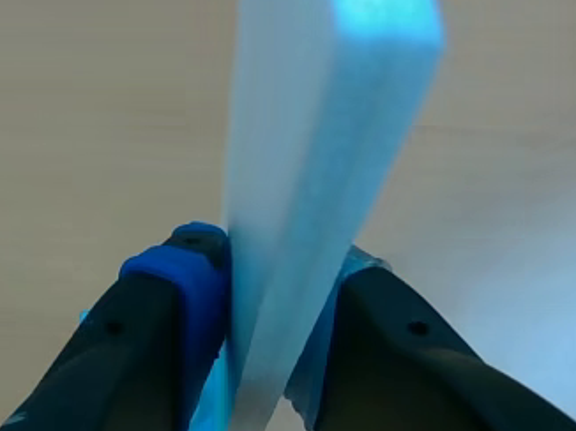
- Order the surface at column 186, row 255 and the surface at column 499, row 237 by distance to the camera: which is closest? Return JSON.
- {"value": "surface at column 186, row 255"}
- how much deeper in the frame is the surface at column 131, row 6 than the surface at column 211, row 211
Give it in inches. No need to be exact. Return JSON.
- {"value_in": 2}
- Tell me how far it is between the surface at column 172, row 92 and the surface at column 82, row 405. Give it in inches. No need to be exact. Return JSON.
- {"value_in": 8}
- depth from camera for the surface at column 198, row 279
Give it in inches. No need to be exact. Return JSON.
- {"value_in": 4}
